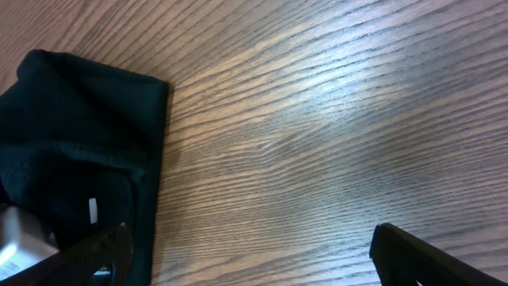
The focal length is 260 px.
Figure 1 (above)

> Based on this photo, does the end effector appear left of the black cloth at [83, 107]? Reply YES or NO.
NO
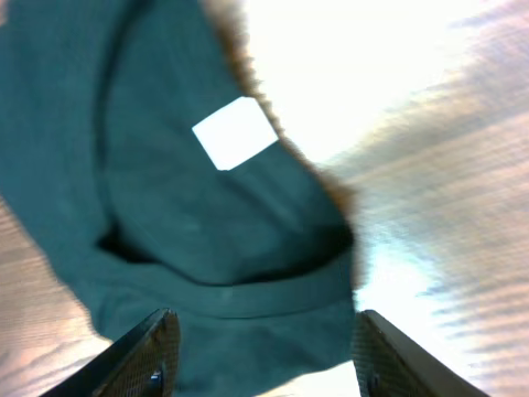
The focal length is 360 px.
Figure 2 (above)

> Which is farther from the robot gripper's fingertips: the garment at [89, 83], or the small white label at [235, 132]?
the garment
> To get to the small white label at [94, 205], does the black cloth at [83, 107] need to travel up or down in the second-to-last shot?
down
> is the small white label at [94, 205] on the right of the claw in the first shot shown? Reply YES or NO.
NO
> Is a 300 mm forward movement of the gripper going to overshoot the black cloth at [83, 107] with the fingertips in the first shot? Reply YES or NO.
YES
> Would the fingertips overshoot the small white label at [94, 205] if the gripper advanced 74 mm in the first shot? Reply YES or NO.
NO
